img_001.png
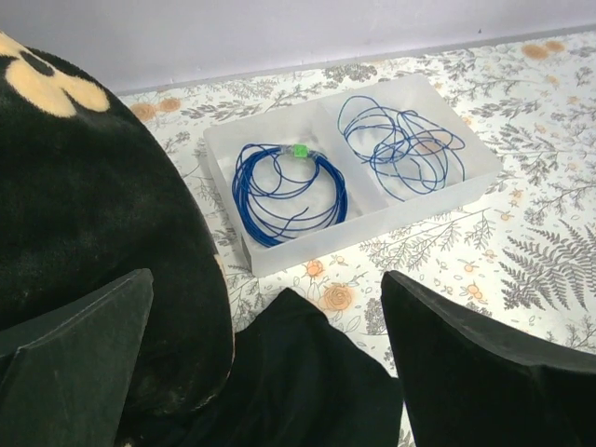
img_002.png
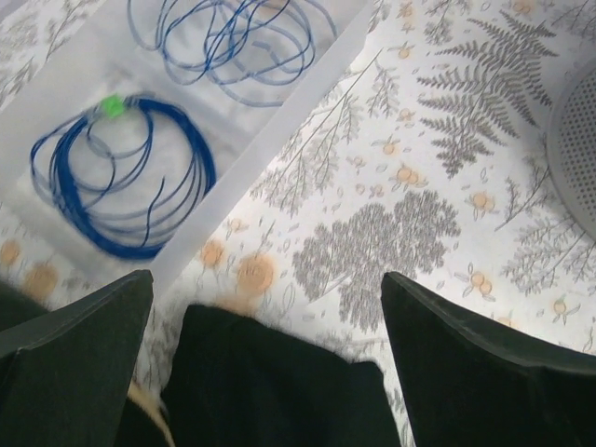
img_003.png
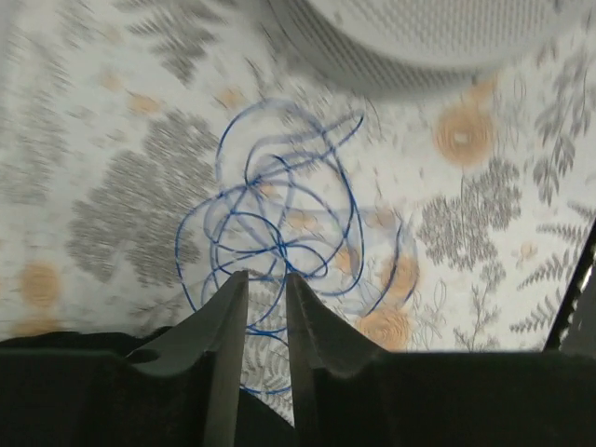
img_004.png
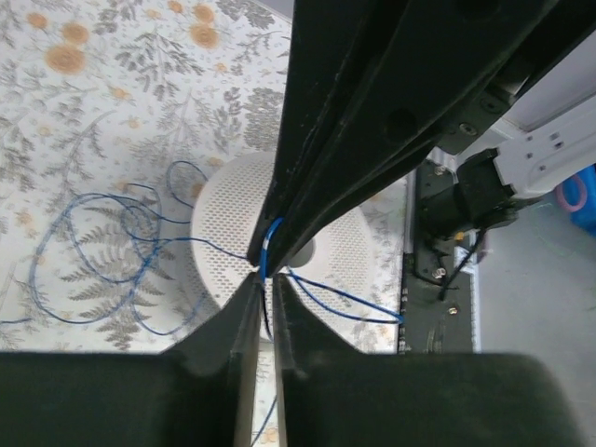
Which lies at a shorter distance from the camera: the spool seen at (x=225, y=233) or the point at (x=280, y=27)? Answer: spool seen at (x=225, y=233)
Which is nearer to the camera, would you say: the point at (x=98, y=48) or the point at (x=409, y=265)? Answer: point at (x=98, y=48)
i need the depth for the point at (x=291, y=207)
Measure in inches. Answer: 5.1
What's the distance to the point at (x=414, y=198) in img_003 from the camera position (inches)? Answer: 11.1
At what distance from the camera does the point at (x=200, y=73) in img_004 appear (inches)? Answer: 20.0
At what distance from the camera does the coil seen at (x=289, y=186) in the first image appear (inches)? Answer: 18.6
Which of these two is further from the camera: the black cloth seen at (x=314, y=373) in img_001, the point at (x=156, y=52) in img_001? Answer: point at (x=156, y=52) in img_001
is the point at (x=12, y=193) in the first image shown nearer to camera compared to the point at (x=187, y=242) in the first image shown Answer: Yes.
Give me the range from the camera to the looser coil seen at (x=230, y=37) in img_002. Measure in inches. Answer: 14.0
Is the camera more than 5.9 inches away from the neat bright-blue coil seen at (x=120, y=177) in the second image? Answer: Yes.
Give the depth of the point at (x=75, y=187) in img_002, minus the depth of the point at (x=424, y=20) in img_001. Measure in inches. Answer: -11.8
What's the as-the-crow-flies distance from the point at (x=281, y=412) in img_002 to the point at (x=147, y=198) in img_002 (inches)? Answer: 7.5
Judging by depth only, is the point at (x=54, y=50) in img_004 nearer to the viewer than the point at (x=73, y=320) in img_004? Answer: No.
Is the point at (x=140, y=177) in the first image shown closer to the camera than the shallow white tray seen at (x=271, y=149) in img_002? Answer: Yes.
